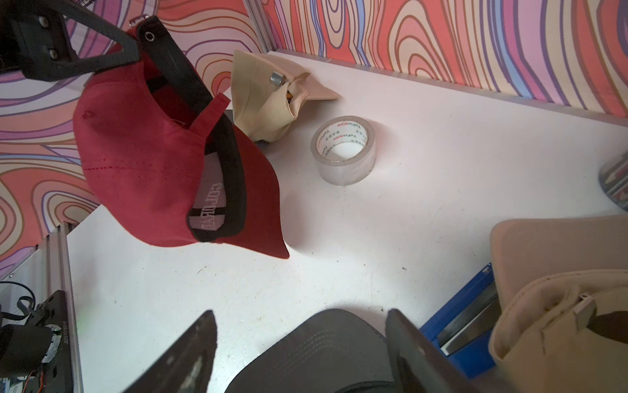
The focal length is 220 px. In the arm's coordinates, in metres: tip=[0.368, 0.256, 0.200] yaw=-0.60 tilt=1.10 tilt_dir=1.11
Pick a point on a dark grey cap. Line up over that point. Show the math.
Dark grey cap: at (322, 350)
Going straight down, the gripper lands at: (348, 347)
Gap right in the image: about -0.029 m
Gap up in the image: about -0.003 m
Image right, in the arm's axes = (cos(yaw), sin(yaw)) = (cos(-0.60), sin(-0.60)) = (0.825, -0.565)
Image up, in the arm's axes = (-sin(yaw), cos(yaw)) = (0.565, 0.825)
Move = gap right * image right + gap up * image up = -0.029 * (0.825, -0.565) + (-0.003) * (0.565, 0.825) = (-0.026, 0.014) m
New position = tip + move = (0.368, 0.256) + (-0.026, 0.014) = (0.342, 0.270) m
Distance to move = sqrt((-0.026)^2 + 0.014^2) = 0.030 m
Lined up already (within 0.02 m)? 0.030 >= 0.02, so no
